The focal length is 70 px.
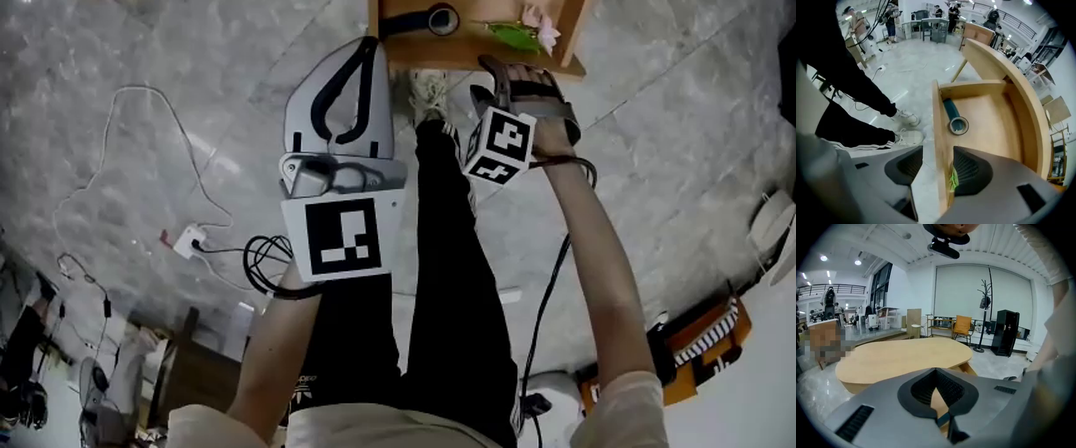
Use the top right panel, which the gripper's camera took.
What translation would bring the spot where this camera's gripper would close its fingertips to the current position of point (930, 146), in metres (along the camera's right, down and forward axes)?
(-0.046, 0.199, 0.379)

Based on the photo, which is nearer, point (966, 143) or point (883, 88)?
point (966, 143)

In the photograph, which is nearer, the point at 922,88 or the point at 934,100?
the point at 934,100

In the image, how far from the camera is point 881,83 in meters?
0.63

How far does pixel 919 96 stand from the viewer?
1.928ft

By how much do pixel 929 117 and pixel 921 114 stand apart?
0.235 feet

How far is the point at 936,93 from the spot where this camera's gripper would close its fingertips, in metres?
0.11

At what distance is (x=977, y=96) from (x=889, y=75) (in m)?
0.98

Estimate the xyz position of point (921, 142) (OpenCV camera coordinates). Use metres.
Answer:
(-0.122, 0.229, 0.487)

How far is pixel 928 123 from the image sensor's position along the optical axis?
0.53 meters

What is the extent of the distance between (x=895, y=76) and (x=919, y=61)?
1.289ft

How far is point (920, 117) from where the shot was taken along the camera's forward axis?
53.6 centimetres

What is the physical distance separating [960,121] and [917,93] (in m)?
0.53

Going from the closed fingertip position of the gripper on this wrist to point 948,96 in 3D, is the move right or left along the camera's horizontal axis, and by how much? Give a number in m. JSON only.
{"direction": "right", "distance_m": 0.045}

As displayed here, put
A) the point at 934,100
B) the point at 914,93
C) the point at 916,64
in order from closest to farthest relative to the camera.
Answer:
the point at 934,100 → the point at 914,93 → the point at 916,64

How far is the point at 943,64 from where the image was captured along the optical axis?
2.553ft

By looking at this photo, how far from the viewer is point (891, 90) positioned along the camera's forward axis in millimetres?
598

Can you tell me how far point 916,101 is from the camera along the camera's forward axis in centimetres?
57.3

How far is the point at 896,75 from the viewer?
0.66 meters

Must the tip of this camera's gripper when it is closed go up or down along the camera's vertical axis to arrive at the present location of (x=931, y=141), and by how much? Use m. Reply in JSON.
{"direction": "down", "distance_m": 0.161}

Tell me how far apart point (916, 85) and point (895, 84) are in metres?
0.25

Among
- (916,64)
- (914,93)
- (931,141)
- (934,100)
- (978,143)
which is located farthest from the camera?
(916,64)

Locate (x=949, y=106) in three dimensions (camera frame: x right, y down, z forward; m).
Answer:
(0.041, -0.025, 0.213)

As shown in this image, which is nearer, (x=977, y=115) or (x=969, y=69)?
(x=977, y=115)

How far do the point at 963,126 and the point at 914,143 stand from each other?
0.41 m

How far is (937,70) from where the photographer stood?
723 mm

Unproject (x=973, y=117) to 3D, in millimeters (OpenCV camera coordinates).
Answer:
(119, 12, 202)
